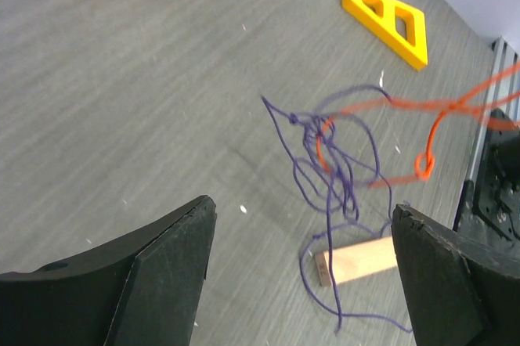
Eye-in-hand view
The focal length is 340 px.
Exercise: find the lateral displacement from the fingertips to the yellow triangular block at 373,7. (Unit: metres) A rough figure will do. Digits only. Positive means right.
0.08
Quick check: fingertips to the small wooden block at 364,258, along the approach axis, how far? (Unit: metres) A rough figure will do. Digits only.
0.04
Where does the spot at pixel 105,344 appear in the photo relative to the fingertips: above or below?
below
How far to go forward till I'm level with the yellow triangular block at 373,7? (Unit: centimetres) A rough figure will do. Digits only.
35
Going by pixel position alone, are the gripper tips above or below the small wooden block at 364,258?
above
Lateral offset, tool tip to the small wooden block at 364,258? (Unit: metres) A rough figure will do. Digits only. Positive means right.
0.05
